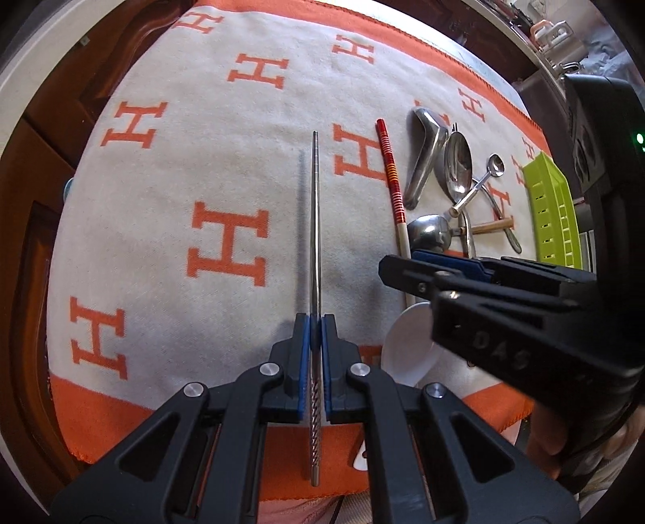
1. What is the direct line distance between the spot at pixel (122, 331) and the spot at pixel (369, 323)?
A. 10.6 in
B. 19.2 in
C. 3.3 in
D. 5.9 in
D
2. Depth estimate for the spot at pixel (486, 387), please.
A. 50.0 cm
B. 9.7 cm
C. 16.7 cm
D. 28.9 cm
C
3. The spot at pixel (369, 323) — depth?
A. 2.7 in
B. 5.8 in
B
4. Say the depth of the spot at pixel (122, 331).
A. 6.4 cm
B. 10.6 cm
B
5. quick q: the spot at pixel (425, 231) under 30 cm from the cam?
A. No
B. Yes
B
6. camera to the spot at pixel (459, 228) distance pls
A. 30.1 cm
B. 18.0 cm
B
